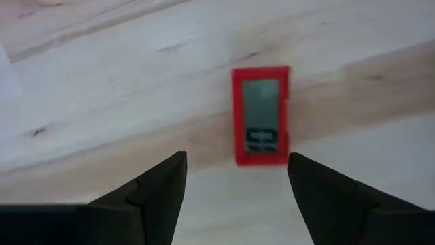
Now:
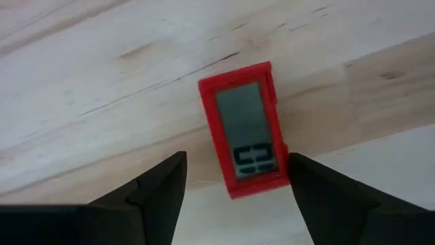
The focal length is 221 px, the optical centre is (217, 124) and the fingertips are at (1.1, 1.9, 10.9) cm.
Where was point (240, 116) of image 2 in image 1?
[257, 104]
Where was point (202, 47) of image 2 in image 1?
[229, 46]
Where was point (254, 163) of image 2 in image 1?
[261, 143]
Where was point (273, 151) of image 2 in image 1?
[277, 136]
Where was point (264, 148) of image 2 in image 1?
[270, 133]
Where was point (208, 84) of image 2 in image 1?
[237, 75]
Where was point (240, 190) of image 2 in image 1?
[246, 162]
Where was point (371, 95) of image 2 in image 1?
[362, 93]
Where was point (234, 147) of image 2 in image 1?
[248, 127]
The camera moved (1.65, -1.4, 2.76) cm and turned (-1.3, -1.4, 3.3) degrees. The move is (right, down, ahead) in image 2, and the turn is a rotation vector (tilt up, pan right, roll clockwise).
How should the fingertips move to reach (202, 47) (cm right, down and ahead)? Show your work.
Match in image 1: (229, 46)
Lens distortion: small
With the camera's turn undone = (229, 46) rotated by (1.3, 1.4, -3.3) degrees = (230, 39)
Parallax in x = 230 - 202 = 28 px
Pixels from centre = 230 - 217 = 13 px
Depth = (focal length * move right - pixels from centre * move ahead) / parallax = (221 * 1.65 - 13 * 2.76) / 28 = (364.65 - 35.88) / 28 = 328.77 / 28 = 11.7 cm
Right of the camera = (x - centre x) * depth / focal length = (202 - 217) * 11.7 / 221 = -0.8 cm
Down from the camera = (y - centre y) * depth / focal length = (47 - 124) * 11.7 / 221 = -4.1 cm
Offset = (right, down, depth) - fingertips = (-0.8, -4.1, 11.7) - (1.1, 1.9, 10.9) = (-1.9, -6.0, 0.8) cm
If I closed now, would that point be between the fingertips? no
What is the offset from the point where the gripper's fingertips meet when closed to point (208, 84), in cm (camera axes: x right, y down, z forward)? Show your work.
Match in image 1: (237, 75)
Lens distortion: small
With the camera's turn undone = (237, 75) rotated by (1.3, 1.4, -3.3) degrees = (240, 68)
Parallax in x = 240 - 208 = 32 px
Pixels from centre = 240 - 217 = 23 px
Depth = (focal length * move right - pixels from centre * move ahead) / parallax = (221 * 1.65 - 23 * 2.76) / 32 = (364.65 - 63.48) / 32 = 301.17 / 32 = 9.4 cm
Right of the camera = (x - centre x) * depth / focal length = (208 - 217) * 9.4 / 221 = -0.4 cm
Down from the camera = (y - centre y) * depth / focal length = (84 - 124) * 9.4 / 221 = -1.7 cm
Offset = (right, down, depth) - fingertips = (-0.4, -1.7, 9.4) - (1.1, 1.9, 10.9) = (-1.5, -3.6, -1.5) cm
If I closed now, would that point be between the fingertips? no
